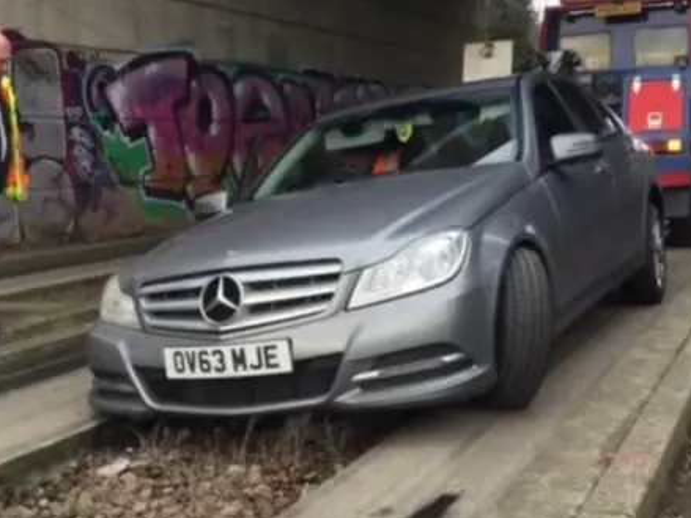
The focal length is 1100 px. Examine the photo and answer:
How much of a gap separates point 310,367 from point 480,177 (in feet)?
4.34

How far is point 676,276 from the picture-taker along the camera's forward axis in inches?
336

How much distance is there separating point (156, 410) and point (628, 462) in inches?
71.0

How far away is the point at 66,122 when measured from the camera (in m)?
10.3

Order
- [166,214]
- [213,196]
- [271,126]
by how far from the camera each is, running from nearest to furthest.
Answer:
1. [213,196]
2. [166,214]
3. [271,126]

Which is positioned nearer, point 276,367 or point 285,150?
point 276,367

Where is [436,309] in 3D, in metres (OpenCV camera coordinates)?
(0.34, 0.19, 4.08)

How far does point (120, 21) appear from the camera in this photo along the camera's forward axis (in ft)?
36.2

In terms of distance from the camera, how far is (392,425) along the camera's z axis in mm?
4620

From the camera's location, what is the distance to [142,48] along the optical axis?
11.4 m

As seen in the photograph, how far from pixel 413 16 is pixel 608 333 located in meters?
14.2

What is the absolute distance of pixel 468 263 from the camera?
420cm

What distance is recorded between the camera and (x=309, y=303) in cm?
414

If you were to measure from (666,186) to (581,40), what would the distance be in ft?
10.3

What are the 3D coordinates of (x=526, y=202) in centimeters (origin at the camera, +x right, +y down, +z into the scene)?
(80, -25, 483)

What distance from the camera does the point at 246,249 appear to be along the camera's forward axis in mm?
4332

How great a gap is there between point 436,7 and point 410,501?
721 inches

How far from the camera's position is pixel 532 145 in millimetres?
5286

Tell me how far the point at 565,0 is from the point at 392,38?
19.0 ft

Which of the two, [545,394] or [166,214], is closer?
[545,394]

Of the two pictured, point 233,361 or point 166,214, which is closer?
point 233,361

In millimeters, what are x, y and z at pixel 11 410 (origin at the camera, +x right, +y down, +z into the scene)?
(-1557, 705, 5114)

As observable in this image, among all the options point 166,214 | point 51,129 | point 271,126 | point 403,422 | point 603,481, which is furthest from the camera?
point 271,126
